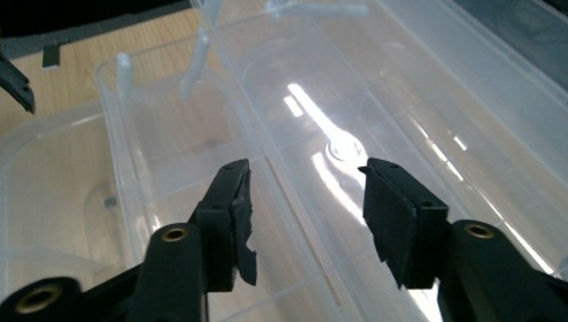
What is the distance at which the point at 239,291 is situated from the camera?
0.265 metres

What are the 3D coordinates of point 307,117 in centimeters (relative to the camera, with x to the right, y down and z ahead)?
(2.9, -5.3, 35.6)

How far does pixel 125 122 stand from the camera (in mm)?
356

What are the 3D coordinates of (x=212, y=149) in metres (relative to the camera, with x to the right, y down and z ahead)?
(-0.082, -0.013, 0.337)

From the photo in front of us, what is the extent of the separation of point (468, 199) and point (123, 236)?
1.180 feet

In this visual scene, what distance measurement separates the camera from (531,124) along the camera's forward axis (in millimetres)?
352

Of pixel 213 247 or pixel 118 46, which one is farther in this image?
pixel 118 46

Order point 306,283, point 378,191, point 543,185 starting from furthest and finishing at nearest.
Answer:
point 543,185 > point 306,283 > point 378,191

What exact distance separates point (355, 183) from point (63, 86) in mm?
394

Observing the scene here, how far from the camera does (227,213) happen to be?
7.1 cm

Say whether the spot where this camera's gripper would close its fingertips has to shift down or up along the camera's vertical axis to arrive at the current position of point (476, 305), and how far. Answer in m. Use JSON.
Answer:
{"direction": "down", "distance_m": 0.020}

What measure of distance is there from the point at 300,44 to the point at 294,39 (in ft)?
0.050

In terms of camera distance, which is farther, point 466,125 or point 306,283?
point 466,125

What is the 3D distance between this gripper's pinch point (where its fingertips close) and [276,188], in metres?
0.202

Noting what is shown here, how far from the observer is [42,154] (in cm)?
28.7

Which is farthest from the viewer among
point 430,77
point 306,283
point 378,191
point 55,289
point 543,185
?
point 430,77

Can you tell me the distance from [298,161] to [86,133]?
0.255 m

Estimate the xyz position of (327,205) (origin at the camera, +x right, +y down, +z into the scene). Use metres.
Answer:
(0.046, 0.047, 0.302)

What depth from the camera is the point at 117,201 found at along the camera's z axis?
1.011 ft

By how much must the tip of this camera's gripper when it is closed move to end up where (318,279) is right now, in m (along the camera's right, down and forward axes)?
(0.023, 0.103, 0.157)

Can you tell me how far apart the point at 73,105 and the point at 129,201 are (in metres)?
0.164

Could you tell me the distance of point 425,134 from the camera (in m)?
0.346

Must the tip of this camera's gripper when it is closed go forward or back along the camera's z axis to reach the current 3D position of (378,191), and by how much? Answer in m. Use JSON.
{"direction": "back", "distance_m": 0.024}

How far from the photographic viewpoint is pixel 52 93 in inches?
14.80

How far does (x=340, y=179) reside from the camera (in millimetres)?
317

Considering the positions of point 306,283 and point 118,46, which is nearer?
point 306,283

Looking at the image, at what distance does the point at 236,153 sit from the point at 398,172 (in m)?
0.260
